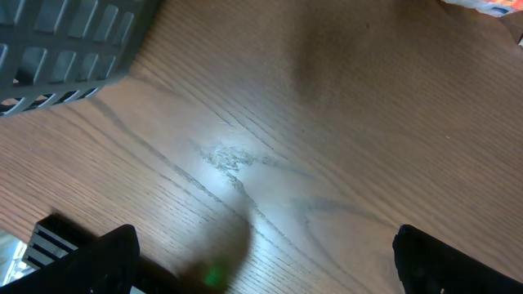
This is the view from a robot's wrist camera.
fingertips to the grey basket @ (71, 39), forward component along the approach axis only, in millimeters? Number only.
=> 99
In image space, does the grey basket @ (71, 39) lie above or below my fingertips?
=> above
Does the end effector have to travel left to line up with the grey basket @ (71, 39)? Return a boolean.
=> true
